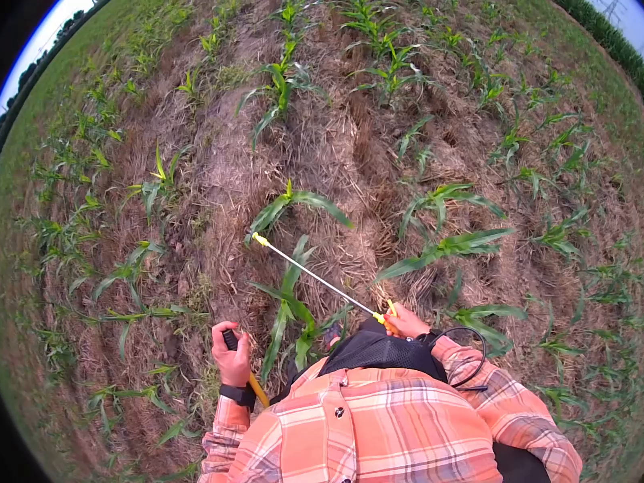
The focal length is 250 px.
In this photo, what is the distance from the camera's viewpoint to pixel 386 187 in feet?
3.826

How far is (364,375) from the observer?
30.7 cm

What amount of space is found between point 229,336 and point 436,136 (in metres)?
1.584

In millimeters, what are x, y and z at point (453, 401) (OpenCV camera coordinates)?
(143, 181, 206)

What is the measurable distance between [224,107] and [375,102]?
1067 mm

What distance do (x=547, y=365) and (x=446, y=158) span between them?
1.664m

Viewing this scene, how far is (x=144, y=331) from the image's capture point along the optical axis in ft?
4.095

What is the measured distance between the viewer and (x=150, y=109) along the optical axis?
60.83 inches

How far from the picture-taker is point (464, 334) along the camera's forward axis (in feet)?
3.452

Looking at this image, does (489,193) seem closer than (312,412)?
No

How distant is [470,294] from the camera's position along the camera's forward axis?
109.1 centimetres

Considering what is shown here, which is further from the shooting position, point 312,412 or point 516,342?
point 516,342

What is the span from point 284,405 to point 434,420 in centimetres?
17.0

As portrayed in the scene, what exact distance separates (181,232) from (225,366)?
1308 mm

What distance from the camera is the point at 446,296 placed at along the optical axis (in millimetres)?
1167

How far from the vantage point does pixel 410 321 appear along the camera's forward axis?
491mm

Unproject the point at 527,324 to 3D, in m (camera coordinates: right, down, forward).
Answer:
(1.385, 0.567, 1.187)

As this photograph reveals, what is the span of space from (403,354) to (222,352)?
0.298 m

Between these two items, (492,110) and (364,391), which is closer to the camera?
(364,391)

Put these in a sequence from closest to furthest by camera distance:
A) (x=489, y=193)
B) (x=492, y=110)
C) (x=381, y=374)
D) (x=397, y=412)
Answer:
(x=397, y=412) < (x=381, y=374) < (x=489, y=193) < (x=492, y=110)

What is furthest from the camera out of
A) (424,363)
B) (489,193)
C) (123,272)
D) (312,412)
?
(489,193)

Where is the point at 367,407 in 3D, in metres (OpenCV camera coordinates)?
(0.043, 0.172, 0.212)

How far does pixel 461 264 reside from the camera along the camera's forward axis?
1.158 metres
